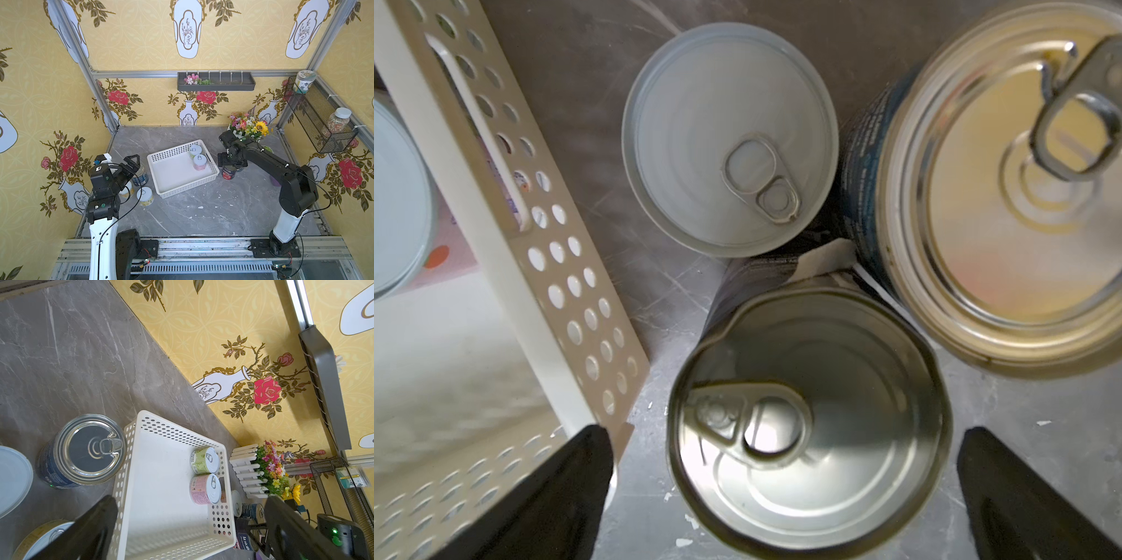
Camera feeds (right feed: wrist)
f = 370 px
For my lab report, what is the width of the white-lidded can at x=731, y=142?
It's about 0.076 metres across.
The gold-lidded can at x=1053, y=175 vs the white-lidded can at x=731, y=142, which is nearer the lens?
That's the gold-lidded can.
